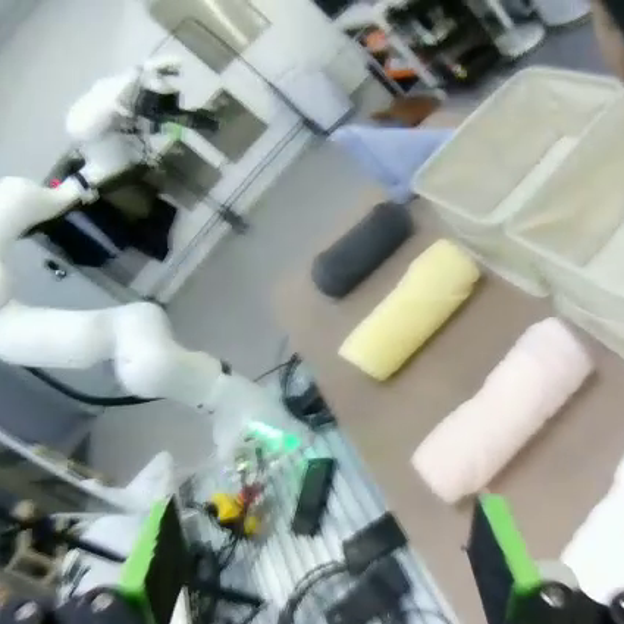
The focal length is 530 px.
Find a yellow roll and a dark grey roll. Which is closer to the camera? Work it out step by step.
Yellow roll: at (439, 278), depth ≈ 69.9 cm
Dark grey roll: at (338, 270), depth ≈ 91.9 cm
Compare the depths: 69.9 < 91.9
Closer: yellow roll
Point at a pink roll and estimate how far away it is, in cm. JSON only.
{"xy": [546, 366], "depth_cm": 51.0}
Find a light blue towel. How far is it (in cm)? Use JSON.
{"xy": [391, 154], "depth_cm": 91.2}
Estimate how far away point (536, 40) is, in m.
2.627
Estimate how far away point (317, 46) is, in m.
3.791
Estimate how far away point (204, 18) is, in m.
3.437
